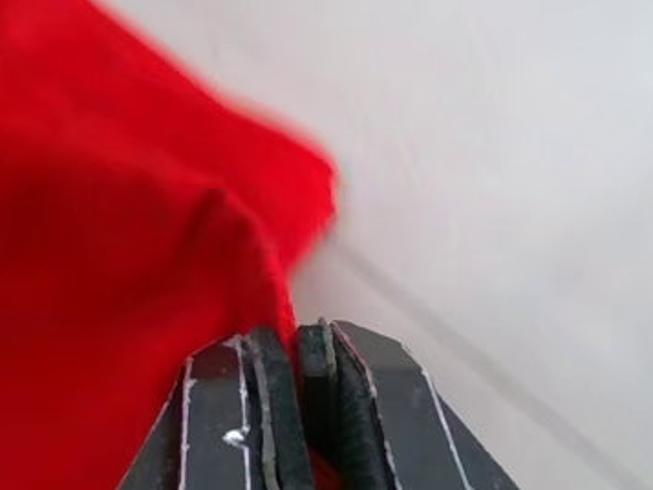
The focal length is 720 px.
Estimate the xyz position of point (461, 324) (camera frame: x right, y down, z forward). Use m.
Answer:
(0.024, 0.014, 0.132)

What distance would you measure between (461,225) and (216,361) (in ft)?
0.234

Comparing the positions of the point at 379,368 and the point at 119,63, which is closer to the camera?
the point at 379,368

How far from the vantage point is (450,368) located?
128 millimetres

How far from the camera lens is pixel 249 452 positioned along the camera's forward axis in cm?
6.5

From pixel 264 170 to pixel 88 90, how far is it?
1.46 inches

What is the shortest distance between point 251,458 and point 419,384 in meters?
0.021

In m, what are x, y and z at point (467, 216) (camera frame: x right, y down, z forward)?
(0.026, -0.005, 0.140)

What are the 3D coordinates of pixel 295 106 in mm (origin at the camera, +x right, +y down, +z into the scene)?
(-6, -27, 142)

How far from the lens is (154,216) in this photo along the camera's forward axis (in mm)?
117

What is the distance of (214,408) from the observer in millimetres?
70

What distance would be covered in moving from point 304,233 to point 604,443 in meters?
0.062

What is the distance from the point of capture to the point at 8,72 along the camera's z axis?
13.1cm

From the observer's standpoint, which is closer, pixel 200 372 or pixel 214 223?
pixel 200 372

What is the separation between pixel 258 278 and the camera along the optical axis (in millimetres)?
109

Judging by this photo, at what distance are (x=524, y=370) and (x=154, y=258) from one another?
6.7cm

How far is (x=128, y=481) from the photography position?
0.207 ft

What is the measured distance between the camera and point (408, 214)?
13.7 cm

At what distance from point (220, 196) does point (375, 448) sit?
61 mm

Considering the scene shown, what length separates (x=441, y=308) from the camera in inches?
5.19
